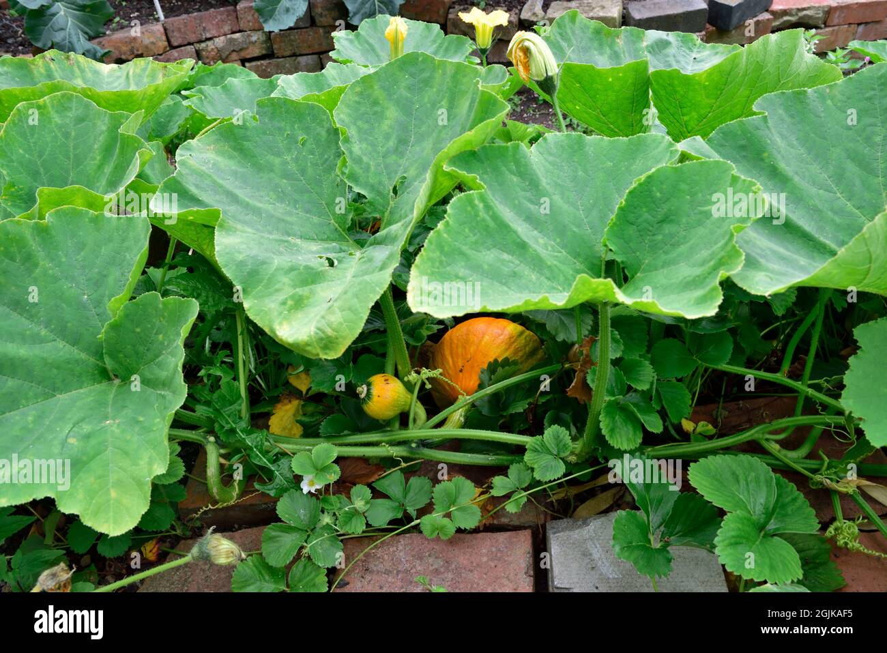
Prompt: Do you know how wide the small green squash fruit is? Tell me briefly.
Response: Probably around 4.7 centimeters.

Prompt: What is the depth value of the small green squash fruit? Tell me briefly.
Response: 106.4 centimeters or so.

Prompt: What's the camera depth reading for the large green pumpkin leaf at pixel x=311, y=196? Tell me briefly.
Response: About 104.2 centimeters from the camera.

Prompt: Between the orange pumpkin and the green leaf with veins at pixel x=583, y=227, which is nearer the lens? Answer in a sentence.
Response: The green leaf with veins is nearer the lens.

